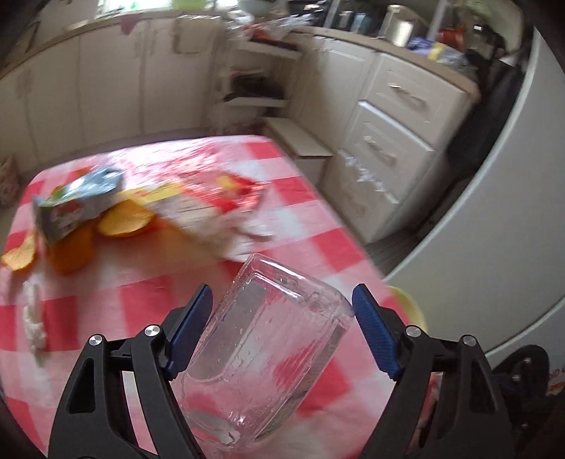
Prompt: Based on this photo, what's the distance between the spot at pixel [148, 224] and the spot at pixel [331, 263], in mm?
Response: They're about 212 mm apart.

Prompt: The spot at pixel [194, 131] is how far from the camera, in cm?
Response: The spot at pixel [194, 131] sits about 110.8 cm away.

